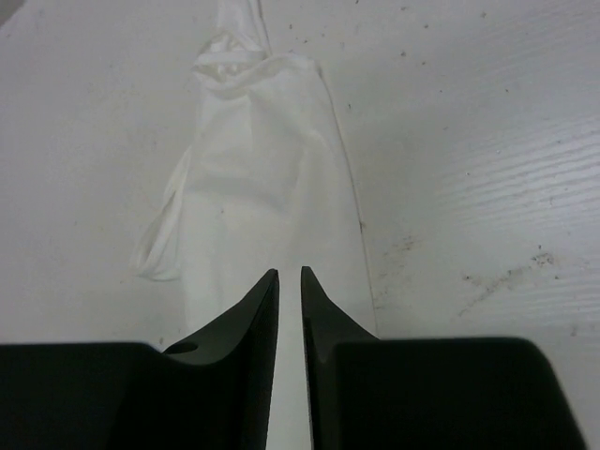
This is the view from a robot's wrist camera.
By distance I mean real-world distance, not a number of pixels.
**Question:** How far is it from point <365, 223> over to point <75, 275>?
**Answer:** 32.9 centimetres

**Question:** I'd like to know which is nearer the camera: point <75, 275> or point <357, 153>.
**Answer:** point <357, 153>

**Question:** How far back from the lens is point <75, 172>?
**Answer:** 40.9 centimetres

**Question:** How far off is point <519, 330> from whoever took this picture?
**Answer:** 17.7 centimetres

**Question:** Nearer to camera: point <322, 304>, or point <365, 223>?
**Answer:** point <322, 304>

